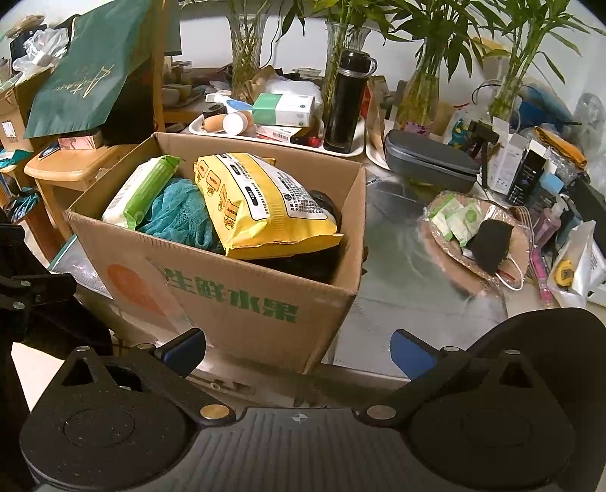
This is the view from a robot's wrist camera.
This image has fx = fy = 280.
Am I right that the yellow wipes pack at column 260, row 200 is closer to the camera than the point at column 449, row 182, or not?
yes
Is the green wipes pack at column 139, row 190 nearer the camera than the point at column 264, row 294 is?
no
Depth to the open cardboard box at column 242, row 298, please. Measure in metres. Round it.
0.20 metres
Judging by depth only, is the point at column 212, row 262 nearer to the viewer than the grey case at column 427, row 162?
yes
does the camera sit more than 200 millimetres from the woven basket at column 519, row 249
yes
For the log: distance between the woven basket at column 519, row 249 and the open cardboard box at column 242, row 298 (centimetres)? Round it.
50 centimetres
